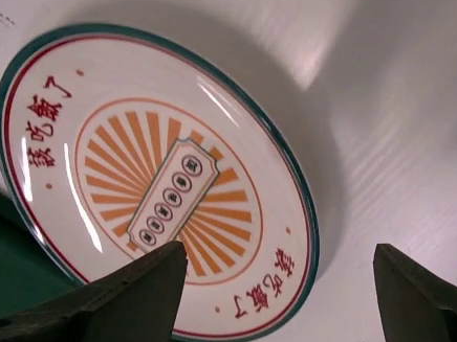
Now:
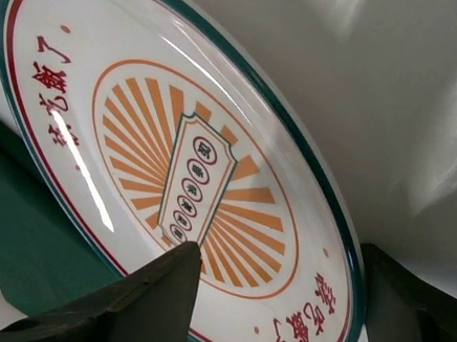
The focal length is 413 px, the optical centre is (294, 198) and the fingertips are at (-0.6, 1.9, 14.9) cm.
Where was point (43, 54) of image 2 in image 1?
[46, 90]
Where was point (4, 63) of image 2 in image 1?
[5, 95]
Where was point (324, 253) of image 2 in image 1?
[286, 231]
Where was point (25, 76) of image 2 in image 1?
[20, 107]
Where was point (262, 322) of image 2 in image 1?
[223, 301]
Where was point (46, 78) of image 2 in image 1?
[40, 109]
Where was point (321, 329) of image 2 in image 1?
[279, 292]
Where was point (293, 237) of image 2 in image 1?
[259, 225]
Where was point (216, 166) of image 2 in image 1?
[200, 177]
